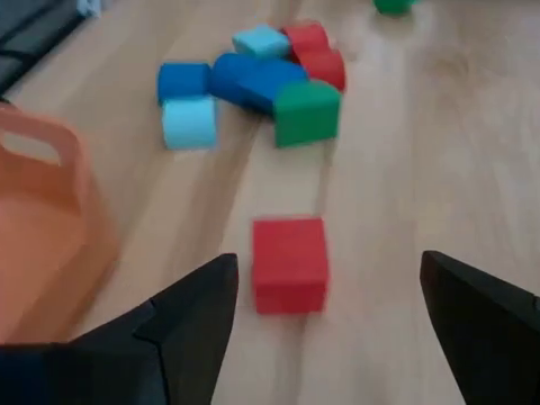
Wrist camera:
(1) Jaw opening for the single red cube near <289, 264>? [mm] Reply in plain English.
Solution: The real-world width of the single red cube near <289, 264> is close to 28mm.
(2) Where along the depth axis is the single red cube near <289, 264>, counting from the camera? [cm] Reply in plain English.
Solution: The depth of the single red cube near <289, 264> is 13.7cm.
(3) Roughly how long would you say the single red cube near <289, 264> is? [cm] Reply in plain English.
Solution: The physical length of the single red cube near <289, 264> comes to roughly 4.0cm.
